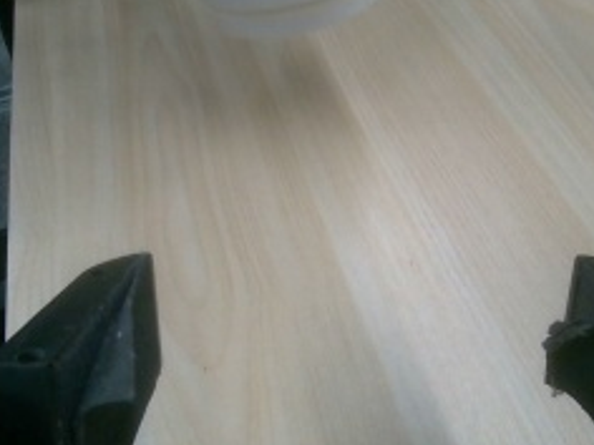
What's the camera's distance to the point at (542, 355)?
Estimated at 15 centimetres.

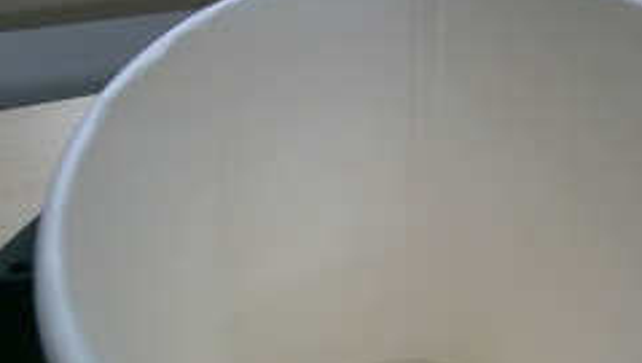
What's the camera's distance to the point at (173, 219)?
Estimated at 9 centimetres.

